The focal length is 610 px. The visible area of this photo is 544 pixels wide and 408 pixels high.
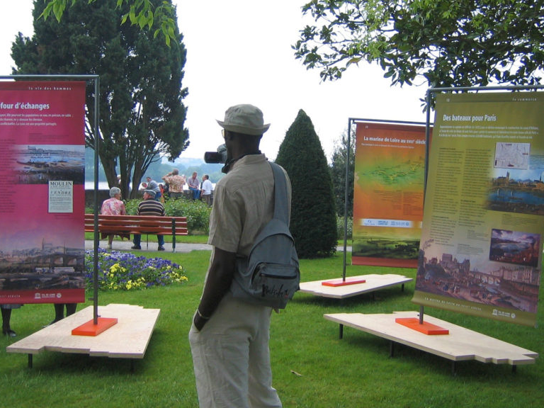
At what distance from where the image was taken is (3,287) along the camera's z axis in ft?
18.2

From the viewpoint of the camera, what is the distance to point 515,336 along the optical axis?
7420 mm

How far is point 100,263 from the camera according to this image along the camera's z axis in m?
10.2

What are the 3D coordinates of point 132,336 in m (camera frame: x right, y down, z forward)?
(-1.31, 1.24, 5.63)

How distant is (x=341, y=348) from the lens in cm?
664

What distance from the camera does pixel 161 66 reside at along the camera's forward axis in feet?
107

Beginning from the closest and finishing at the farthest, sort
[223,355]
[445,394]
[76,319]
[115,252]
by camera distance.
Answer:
[223,355] → [445,394] → [76,319] → [115,252]

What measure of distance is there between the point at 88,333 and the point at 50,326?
24.5 inches

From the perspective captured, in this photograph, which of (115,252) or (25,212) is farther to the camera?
(115,252)

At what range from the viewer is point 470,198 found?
5730 mm

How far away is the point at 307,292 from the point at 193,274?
10.00 ft

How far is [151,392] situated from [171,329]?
211 cm

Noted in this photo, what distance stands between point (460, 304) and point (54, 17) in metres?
29.4

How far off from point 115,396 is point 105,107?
1136 inches

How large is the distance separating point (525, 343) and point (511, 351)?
1.63 meters

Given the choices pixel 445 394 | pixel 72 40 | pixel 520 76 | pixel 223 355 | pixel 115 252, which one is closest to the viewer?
pixel 223 355

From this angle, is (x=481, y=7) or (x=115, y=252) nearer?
(x=481, y=7)

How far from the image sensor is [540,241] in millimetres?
5309

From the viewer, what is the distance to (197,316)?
3.19 m

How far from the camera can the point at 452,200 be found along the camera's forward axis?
586cm

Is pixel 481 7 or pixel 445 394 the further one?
pixel 481 7

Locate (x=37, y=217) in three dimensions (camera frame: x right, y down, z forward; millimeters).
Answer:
(-2157, 121, 5499)

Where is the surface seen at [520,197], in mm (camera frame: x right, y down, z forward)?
(2159, -58, 5427)
